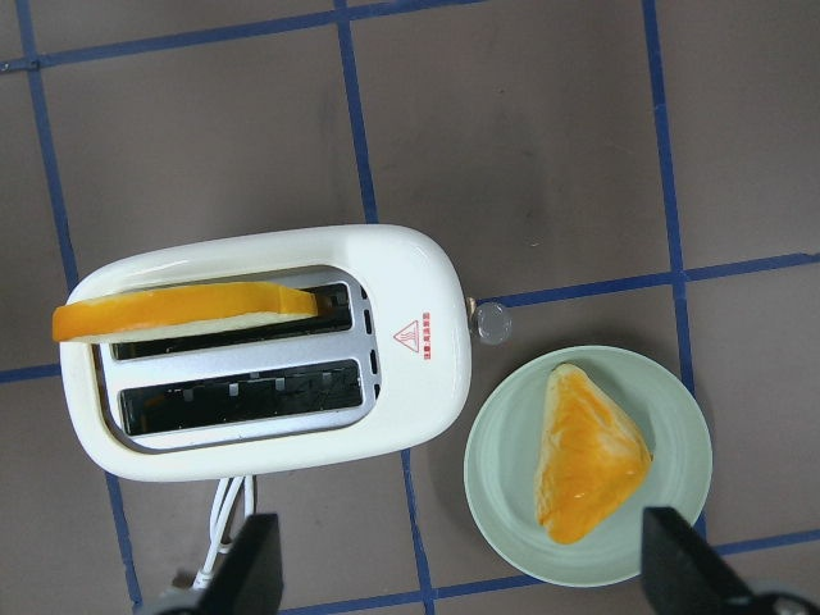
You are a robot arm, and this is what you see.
Input: Measure the sideways offset of the small round knob from the jaws. Round it. Tell me briefly.
Output: For the small round knob: 3 cm right.
Input: Give me the fingertip distance to the white rounded two-slot plastic toaster. Round it. Tell me briefly.
Output: Around 16 cm, I'd say.
Input: Check whether the pale green round plate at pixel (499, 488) lies right of the TCP. Write 1 for yes and 0 for no.
Output: 1
Input: In the gripper frame, how far must I translate up or down so I'm aligned with the small round knob? Round it. Tell me briefly.
Output: Go 3 cm up.
Input: Compute the depth of the pale green round plate in camera coordinates. Round it. Tell me briefly.
Output: Roughly 49 cm.
